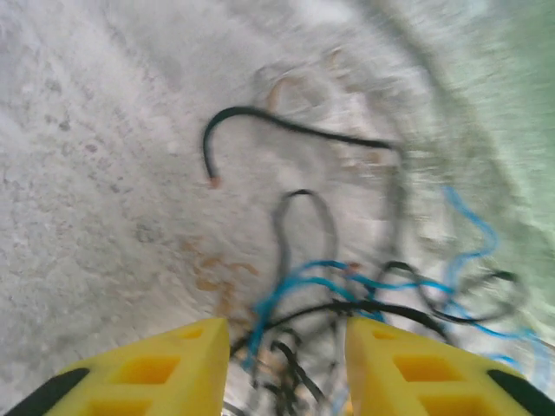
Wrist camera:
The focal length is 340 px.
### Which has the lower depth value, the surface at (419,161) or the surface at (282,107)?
The surface at (282,107) is in front.

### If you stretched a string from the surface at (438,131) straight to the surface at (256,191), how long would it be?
Looks like 82 millimetres.

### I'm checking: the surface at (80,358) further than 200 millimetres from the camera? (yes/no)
No.

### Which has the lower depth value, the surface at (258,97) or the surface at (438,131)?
The surface at (258,97) is nearer the lens.

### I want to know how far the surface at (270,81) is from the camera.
The surface at (270,81) sits about 110 millimetres away.

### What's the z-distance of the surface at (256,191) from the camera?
The depth is 111 millimetres.

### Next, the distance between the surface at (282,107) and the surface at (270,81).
About 9 millimetres, straight-line.

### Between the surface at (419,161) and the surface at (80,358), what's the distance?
Roughly 134 millimetres.

